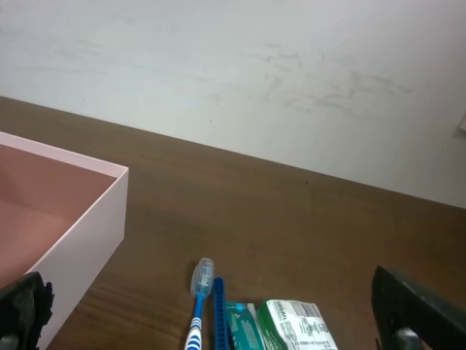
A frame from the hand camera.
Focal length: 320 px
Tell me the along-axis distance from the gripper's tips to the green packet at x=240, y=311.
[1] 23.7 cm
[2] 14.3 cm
[2]
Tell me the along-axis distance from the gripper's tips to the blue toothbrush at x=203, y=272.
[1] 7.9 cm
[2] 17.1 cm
[2]
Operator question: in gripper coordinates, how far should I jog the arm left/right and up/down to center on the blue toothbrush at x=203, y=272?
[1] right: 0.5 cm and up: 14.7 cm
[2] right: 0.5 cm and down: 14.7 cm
[2]
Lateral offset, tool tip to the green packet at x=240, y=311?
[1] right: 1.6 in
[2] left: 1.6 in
[1]
